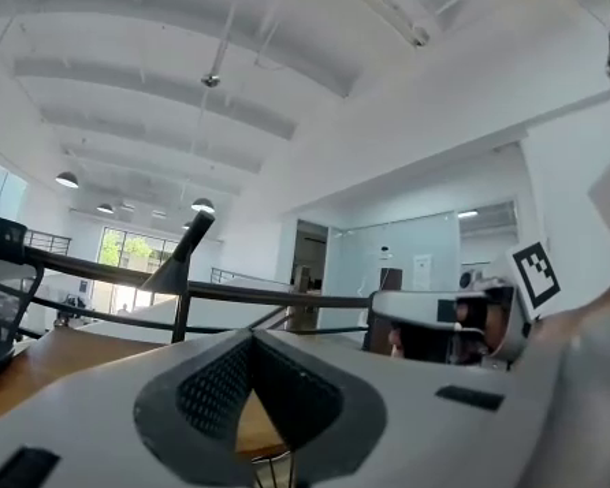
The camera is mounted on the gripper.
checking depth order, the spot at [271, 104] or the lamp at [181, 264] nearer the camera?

The lamp at [181, 264]

